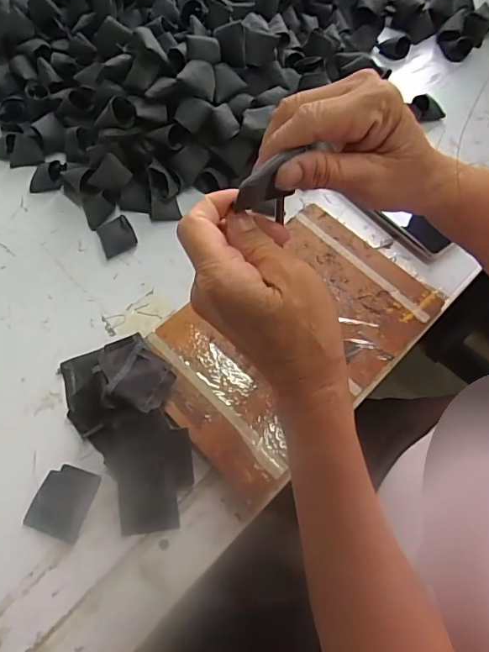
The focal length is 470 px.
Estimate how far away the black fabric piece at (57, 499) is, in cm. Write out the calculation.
Opposite edges: (78, 467), (49, 535)
Physical span ≈ 6.2 cm
Span in pixels = √((78 - 49)² + (535 - 467)²) = 74 px
Depth = focal length · physical span / span in pixels = 470 · 6.2 / 74 = 39.4 cm
